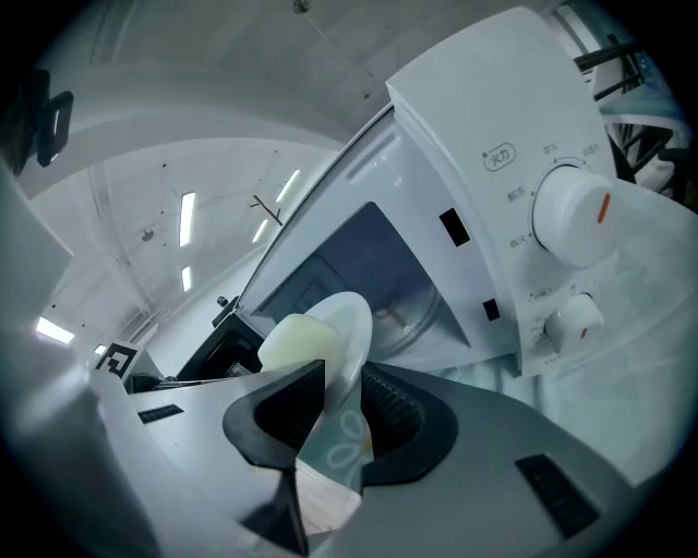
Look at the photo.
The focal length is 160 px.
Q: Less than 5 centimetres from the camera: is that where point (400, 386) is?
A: No
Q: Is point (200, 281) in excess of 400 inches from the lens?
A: No
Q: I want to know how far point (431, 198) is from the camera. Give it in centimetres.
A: Around 7.8 centimetres
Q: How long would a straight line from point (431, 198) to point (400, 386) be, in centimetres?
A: Around 9.7 centimetres
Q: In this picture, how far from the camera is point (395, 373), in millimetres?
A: Around 80 millimetres
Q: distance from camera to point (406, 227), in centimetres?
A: Around 9.9 centimetres
